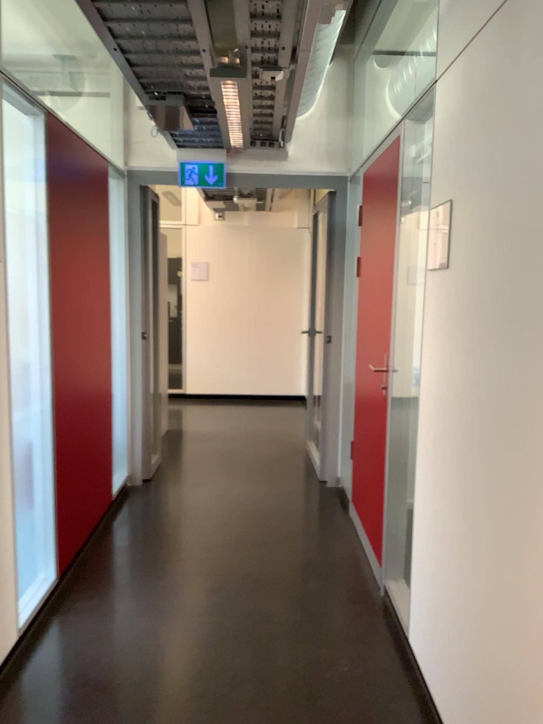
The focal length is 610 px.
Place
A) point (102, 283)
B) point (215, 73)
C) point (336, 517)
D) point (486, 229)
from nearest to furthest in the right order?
point (486, 229)
point (215, 73)
point (102, 283)
point (336, 517)

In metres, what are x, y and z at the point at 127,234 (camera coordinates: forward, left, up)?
(4.05, 0.97, 0.83)

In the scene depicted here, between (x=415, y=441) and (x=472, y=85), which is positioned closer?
(x=472, y=85)

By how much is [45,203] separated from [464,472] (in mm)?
1949

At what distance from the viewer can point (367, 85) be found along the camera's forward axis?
408cm

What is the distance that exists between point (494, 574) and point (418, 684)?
90 cm

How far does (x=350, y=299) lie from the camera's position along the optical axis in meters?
3.68

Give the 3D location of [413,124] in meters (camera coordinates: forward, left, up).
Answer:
(2.48, -0.57, 0.96)

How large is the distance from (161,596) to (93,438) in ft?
3.34

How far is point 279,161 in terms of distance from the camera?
4.02 meters

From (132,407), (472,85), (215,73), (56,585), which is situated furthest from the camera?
(132,407)

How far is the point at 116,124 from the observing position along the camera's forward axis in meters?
4.01

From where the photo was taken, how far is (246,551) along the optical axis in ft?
10.7

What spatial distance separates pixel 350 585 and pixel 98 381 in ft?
5.82

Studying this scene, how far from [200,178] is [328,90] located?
1.01 metres

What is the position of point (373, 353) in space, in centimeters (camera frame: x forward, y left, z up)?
(323, -53, 3)

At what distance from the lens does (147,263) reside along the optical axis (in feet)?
14.6

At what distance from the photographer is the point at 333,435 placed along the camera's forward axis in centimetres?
413

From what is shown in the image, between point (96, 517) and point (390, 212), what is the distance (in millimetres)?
2342

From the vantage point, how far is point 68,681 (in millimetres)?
2182

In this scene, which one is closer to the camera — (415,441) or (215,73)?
(415,441)

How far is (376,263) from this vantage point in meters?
3.21

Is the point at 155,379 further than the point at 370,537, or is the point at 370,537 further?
the point at 155,379
